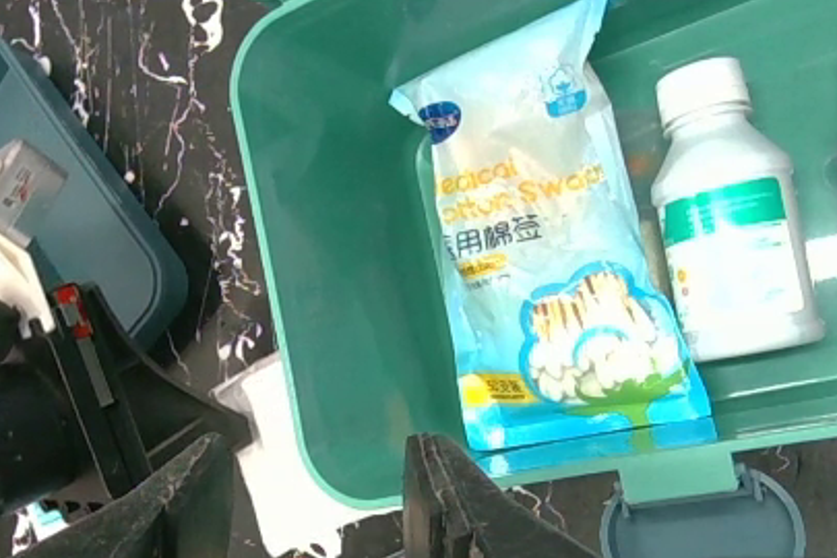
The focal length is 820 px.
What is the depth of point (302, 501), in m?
0.399
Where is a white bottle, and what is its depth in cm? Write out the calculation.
Pixel: (724, 193)
Edge pixels: (699, 63), (756, 353)
Size in pixels = sqrt((756 - 699)**2 + (353 - 63)**2) = 296 px
Actual size ~ 9.8 cm
Depth = focal length * actual size / size in pixels = 820 * 9.8 / 296 = 27.1 cm
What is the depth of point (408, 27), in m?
0.273
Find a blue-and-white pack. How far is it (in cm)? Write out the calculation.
Pixel: (563, 327)
Edge pixels: (440, 255), (635, 208)
Size in pixels = sqrt((635 - 440)**2 + (255 - 208)**2) = 201 px
Actual size ~ 7.2 cm
Depth = focal length * actual size / size in pixels = 820 * 7.2 / 201 = 29.4 cm
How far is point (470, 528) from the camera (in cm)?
9.5
